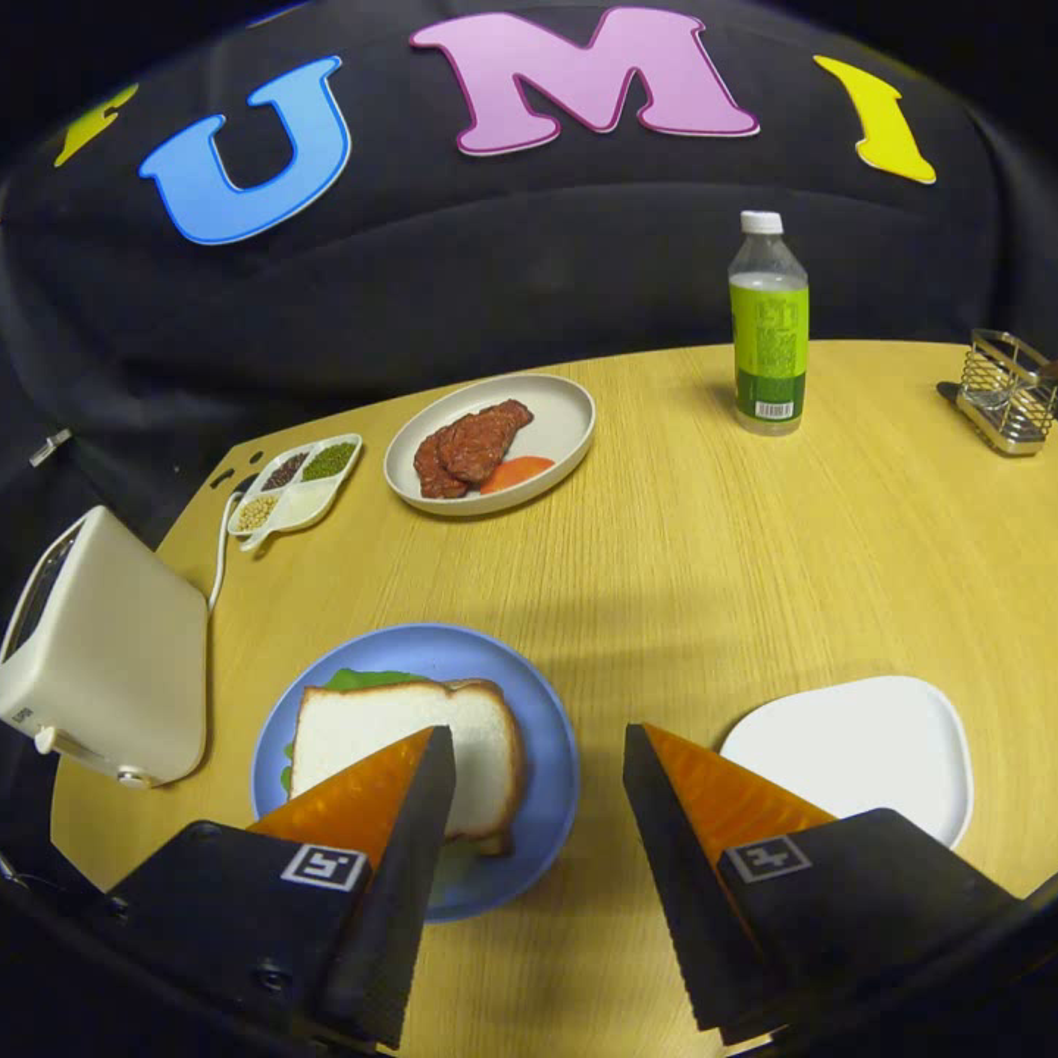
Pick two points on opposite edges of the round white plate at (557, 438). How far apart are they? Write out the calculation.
Real size ≈ 20.6 cm
Edges: (386, 480), (594, 411)
Size in the image = sqrt((594 - 386)^2 + (480 - 411)^2) = 219 px
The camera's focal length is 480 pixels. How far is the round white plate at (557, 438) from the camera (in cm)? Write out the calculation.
Distance from the camera = focal length * real size / size in the image = 480 * 20.6 / 219 = 45.2 cm
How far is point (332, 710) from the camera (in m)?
0.235
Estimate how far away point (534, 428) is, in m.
0.445
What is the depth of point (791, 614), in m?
0.251
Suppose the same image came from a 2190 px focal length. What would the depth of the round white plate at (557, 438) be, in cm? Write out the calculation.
Distance from the camera = focal length * real size / size in the image = 2190 * 20.6 / 219 = 206.0 cm
